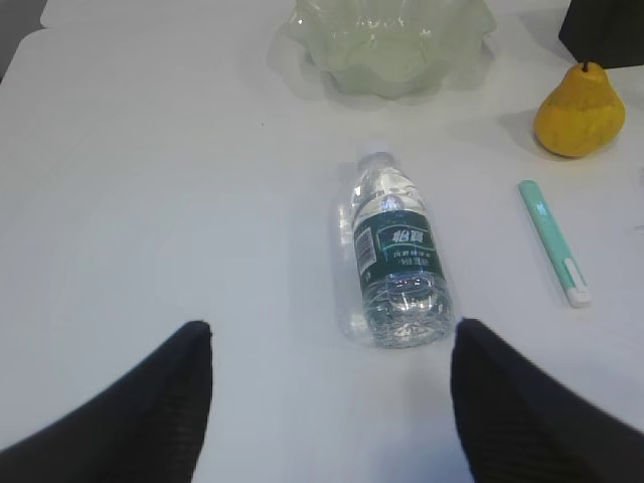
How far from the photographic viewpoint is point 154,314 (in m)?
0.379

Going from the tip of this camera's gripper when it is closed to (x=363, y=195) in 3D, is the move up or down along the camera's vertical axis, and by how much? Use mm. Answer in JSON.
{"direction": "up", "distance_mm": 56}

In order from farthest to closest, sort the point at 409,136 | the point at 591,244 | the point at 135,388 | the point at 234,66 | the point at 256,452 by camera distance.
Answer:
1. the point at 234,66
2. the point at 409,136
3. the point at 591,244
4. the point at 256,452
5. the point at 135,388

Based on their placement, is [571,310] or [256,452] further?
[571,310]

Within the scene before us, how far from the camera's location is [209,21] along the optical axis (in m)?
0.640

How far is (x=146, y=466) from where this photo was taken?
0.265 ft

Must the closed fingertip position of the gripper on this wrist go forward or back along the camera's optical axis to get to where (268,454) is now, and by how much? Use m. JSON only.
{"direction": "forward", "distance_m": 0.194}

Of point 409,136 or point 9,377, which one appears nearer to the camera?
point 9,377

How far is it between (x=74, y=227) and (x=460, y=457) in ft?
1.169

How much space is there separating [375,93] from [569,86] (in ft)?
0.613

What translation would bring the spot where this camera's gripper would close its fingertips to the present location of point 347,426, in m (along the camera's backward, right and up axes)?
(-0.203, 0.014, -0.099)

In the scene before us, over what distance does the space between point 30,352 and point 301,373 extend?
0.651ft

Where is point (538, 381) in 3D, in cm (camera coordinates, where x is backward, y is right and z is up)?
(-8.9, 3.9, -2.8)

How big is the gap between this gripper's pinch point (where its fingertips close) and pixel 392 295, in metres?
0.208

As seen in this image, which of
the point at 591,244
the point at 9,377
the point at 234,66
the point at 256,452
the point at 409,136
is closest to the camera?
the point at 256,452

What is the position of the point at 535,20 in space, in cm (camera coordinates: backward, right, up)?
(-61.6, 26.3, 25.2)

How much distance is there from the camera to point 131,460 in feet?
0.245

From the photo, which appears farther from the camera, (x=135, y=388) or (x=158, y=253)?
(x=158, y=253)

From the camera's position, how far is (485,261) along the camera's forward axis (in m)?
0.402

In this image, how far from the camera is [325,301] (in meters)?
0.382

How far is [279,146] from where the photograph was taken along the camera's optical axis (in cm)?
49.3

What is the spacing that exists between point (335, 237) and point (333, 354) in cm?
10.4

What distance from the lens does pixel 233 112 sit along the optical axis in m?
0.527

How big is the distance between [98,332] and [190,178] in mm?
163

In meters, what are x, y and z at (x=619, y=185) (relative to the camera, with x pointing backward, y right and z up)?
(-0.448, 0.266, 0.035)

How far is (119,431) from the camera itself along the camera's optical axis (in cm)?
7.4

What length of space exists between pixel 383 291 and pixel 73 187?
316 mm
